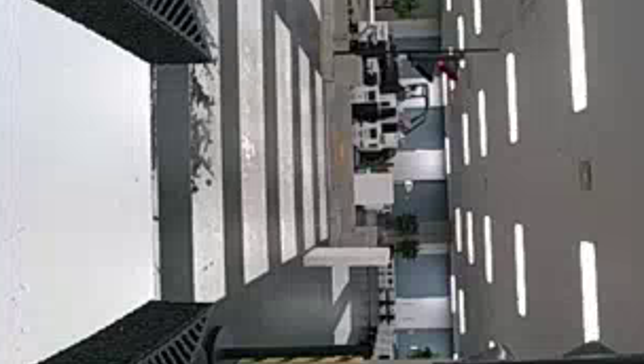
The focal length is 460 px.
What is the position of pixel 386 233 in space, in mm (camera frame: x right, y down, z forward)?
(1727, 1371, 12055)

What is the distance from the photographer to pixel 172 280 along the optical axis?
2.243 m

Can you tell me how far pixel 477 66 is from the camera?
840.8 centimetres

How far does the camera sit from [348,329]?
816.2 centimetres

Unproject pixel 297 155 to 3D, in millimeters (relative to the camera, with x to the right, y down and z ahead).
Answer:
(-236, -274, 4822)

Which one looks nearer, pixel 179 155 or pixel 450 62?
pixel 179 155

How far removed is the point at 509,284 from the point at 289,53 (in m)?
4.813

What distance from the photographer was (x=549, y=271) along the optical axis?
4.832m

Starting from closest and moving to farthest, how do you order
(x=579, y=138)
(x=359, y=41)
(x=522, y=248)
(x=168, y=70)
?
1. (x=168, y=70)
2. (x=579, y=138)
3. (x=522, y=248)
4. (x=359, y=41)

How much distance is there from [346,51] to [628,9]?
14.050ft

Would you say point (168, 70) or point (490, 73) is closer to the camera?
point (168, 70)

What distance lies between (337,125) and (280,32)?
9.948 feet

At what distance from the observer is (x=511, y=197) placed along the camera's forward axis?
256.95 inches

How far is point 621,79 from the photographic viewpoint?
3.063 meters

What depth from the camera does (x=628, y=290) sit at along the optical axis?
120.43 inches

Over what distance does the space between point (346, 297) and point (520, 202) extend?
3.425 m

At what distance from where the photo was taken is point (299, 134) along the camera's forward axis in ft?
16.178

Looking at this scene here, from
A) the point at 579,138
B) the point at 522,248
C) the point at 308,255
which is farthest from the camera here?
the point at 522,248

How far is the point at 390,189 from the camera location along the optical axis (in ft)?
29.512

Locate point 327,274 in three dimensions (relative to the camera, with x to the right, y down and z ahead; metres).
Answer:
(0.088, 1.251, 6.286)

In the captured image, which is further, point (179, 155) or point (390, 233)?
point (390, 233)

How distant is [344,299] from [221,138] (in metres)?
5.431

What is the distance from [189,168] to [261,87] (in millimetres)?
1449
